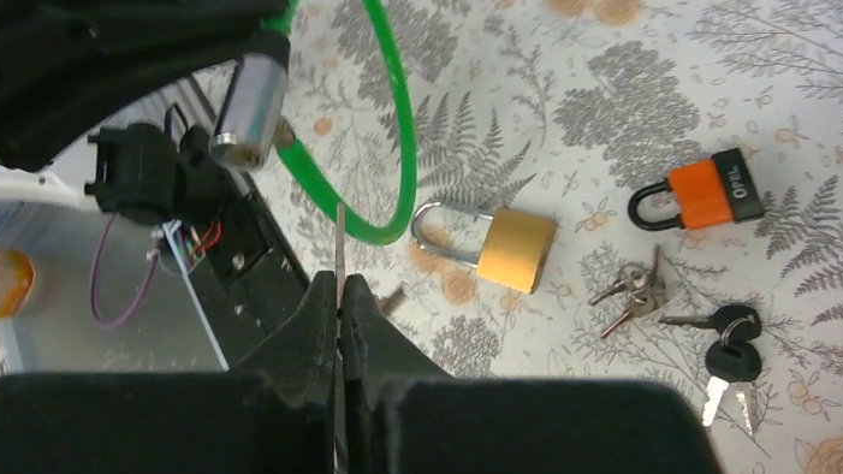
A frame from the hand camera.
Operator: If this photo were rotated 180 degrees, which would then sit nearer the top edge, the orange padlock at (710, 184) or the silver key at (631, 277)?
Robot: the silver key
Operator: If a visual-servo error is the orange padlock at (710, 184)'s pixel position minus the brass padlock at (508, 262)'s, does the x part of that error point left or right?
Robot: right
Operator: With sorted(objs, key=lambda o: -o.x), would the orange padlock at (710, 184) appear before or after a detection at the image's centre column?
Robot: before
